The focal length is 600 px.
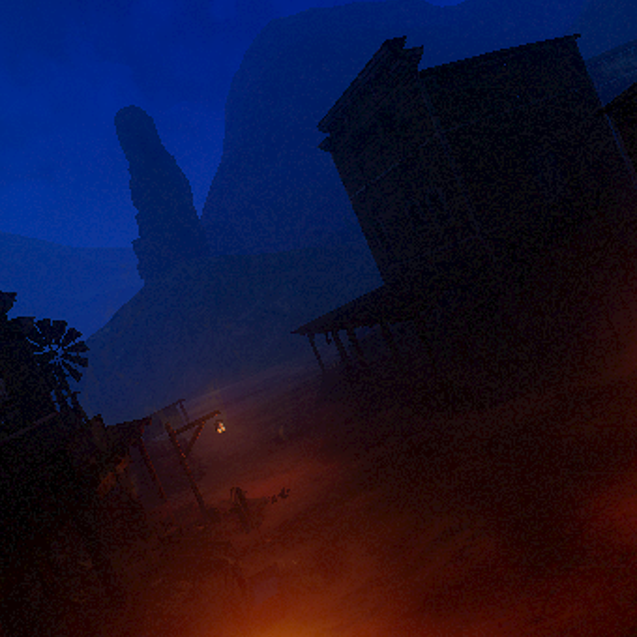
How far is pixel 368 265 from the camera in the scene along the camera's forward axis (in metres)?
68.5

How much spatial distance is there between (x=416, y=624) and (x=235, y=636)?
13.7ft

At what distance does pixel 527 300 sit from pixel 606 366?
14.2 feet

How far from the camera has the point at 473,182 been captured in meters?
20.9

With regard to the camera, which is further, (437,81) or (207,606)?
(437,81)

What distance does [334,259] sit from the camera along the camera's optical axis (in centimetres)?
6966

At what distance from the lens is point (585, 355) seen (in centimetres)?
1886

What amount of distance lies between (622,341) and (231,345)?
1996 inches

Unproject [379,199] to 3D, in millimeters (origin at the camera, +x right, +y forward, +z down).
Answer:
(2901, 27310, -5592)

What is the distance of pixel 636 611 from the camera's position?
7948 millimetres

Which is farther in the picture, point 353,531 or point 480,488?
point 353,531

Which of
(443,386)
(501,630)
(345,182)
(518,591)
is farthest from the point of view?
(345,182)

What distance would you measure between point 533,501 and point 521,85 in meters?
16.6

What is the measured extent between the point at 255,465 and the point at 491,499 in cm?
1366

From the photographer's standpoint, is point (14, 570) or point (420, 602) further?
point (420, 602)

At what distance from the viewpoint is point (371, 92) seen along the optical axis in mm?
23932

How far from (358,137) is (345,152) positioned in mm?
1956

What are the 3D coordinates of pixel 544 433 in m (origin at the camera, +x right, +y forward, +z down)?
(5.72, 14.79, 2.87)

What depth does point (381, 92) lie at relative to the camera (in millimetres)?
23237

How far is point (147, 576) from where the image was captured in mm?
16100

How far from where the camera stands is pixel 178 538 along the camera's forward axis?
57.3 feet

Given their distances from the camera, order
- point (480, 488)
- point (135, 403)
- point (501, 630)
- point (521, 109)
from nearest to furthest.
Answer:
point (501, 630), point (480, 488), point (521, 109), point (135, 403)

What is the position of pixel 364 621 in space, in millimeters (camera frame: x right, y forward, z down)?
(898, 11076, 5164)
